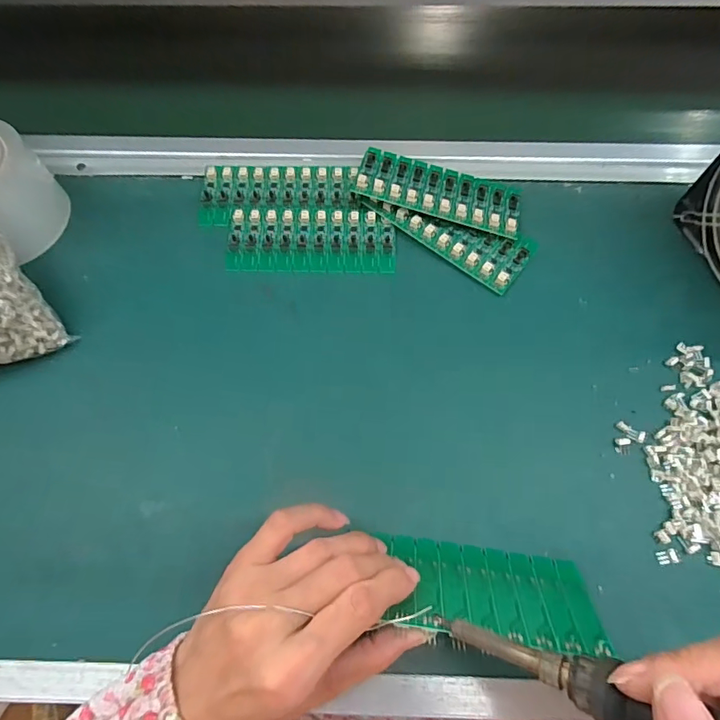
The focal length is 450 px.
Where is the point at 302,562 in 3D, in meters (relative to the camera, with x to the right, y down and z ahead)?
(-0.028, 0.098, 0.217)

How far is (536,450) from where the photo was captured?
30.3 centimetres

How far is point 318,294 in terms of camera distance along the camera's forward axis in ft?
1.158

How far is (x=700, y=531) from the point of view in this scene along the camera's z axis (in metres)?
0.274

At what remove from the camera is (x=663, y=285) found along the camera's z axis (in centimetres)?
35.6

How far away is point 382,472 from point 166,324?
196 millimetres

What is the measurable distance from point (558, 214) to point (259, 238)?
0.253 meters

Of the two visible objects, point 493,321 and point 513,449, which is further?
point 493,321

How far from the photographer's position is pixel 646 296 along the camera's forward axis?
0.351m

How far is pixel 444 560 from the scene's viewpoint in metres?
0.262

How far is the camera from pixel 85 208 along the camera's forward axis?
0.394 m

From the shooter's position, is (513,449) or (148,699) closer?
(148,699)

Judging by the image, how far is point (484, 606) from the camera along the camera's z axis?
23.5 centimetres

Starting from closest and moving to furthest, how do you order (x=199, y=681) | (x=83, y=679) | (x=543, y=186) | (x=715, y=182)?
(x=199, y=681)
(x=83, y=679)
(x=715, y=182)
(x=543, y=186)

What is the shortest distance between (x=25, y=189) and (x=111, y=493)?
0.254 metres

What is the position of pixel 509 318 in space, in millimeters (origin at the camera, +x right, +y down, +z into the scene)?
(113, -31, 338)

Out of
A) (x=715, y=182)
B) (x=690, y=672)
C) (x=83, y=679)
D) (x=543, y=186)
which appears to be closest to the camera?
(x=690, y=672)

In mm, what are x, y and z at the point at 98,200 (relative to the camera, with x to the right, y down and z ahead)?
(-232, -142, 397)

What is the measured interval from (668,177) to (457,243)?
0.668 ft

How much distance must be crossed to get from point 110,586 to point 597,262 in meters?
0.418

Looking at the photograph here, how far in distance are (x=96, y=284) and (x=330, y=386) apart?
208 millimetres

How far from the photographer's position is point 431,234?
36.2cm

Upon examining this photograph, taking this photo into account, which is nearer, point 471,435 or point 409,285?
point 471,435
